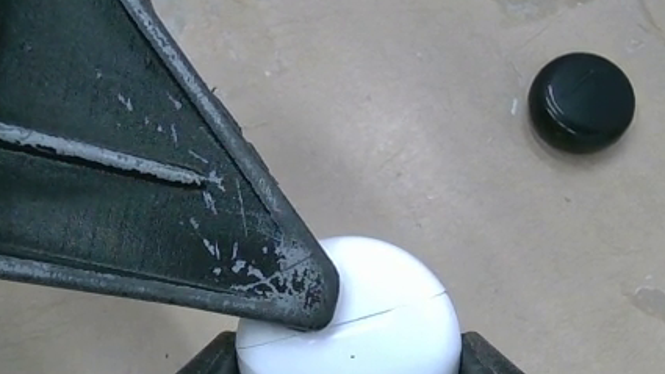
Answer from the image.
* **the black round disc case at (581, 100) - width (mm):** 48
* **nearest to cam (the black round disc case at (581, 100)|the white round charging case at (349, 373)):** white round charging case
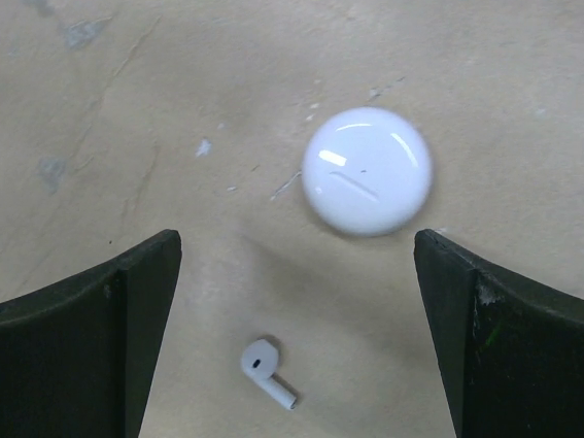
* **the round white charging case at (366, 171) - width (mm):** 49
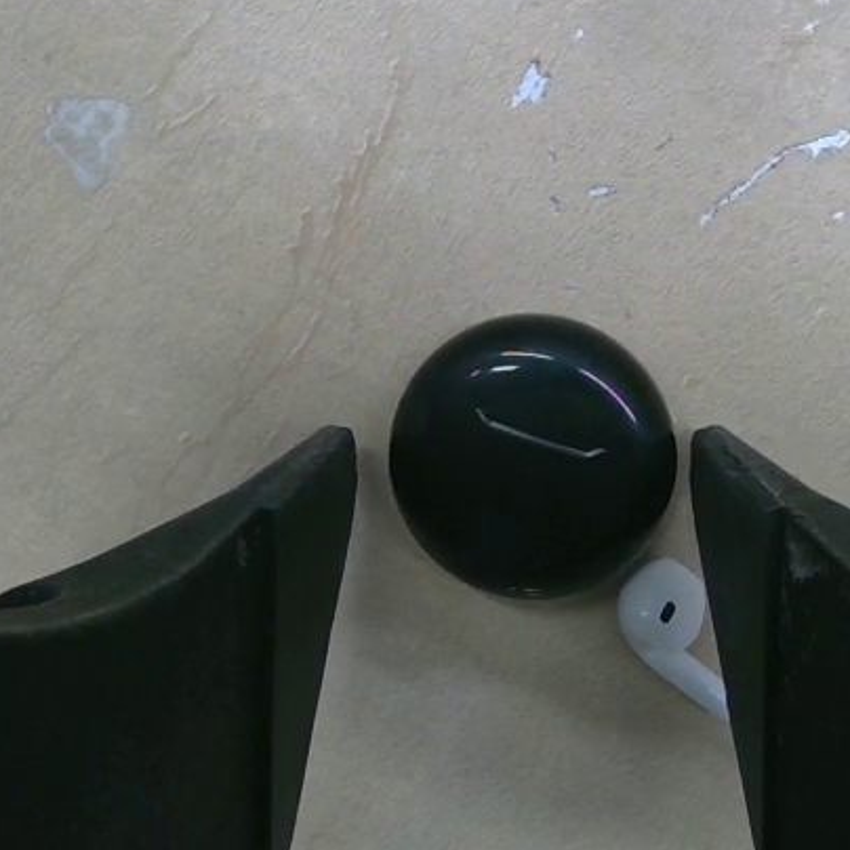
* **the glossy black round charging case at (535, 455) - width (mm):** 48
